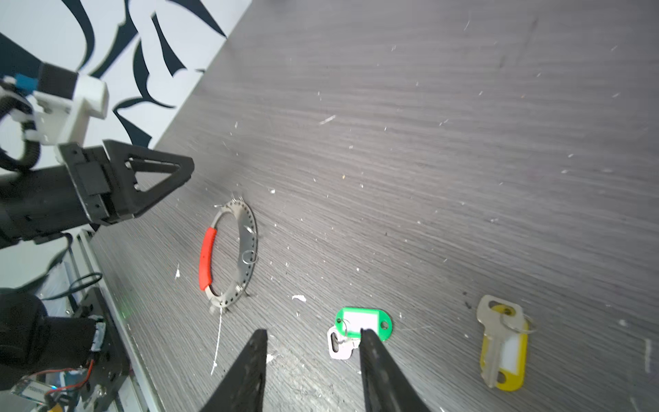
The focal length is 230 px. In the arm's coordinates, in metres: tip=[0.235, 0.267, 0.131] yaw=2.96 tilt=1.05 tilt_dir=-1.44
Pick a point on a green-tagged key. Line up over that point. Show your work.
Green-tagged key: at (363, 320)
Spot straight below the gripper: (381, 341)
Error right in the picture ≈ -0.013 m
Error up in the picture ≈ 0.015 m
Picture right, in the arm's axes = (cos(yaw), sin(yaw)) = (cos(2.96), sin(2.96)) = (-0.984, 0.181)
Picture up, in the arm's axes = (-sin(yaw), cos(yaw)) = (-0.181, -0.984)
Move = error right · picture right + error up · picture up = -0.013 · (-0.984, 0.181) + 0.015 · (-0.181, -0.984) = (0.010, -0.017) m
New position = tip + move = (0.235, 0.267) + (0.010, -0.017) = (0.245, 0.250) m
Length of the move = √(0.010² + (-0.017)²) = 0.01972 m
Already lined up (within 0.02 m)? 0.01972 < 0.02, so yes
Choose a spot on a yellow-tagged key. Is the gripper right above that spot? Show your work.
Yellow-tagged key: at (506, 351)
Spot straight below the gripper: (381, 341)
Error right in the picture ≈ 0.081 m
Error up in the picture ≈ -0.006 m
Picture right, in the arm's axes = (cos(yaw), sin(yaw)) = (cos(2.96), sin(2.96)) = (-0.984, 0.181)
Picture up, in the arm's axes = (-sin(yaw), cos(yaw)) = (-0.181, -0.984)
Move = error right · picture right + error up · picture up = 0.081 · (-0.984, 0.181) + (-0.006) · (-0.181, -0.984) = (-0.079, 0.021) m
New position = tip + move = (0.235, 0.267) + (-0.079, 0.021) = (0.156, 0.288) m
Length of the move = √((-0.079)² + 0.021²) = 0.082 m
Lined up (within 0.02 m)? 0.082 ≥ 0.02, so no
